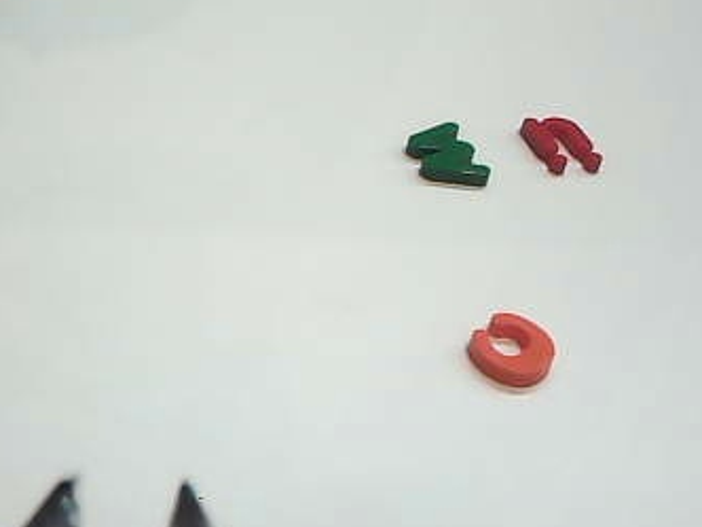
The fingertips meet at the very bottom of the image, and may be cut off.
Input: What's the along-axis gap between the gripper tips and the red magnet at pixel (x=521, y=369)? Roughly is fine.
Output: approx. 14 centimeters
Input: what's the side-to-side gap from the fingers to the red magnet at pixel (x=521, y=369)
Roughly is fine.
Output: right by 9 centimeters
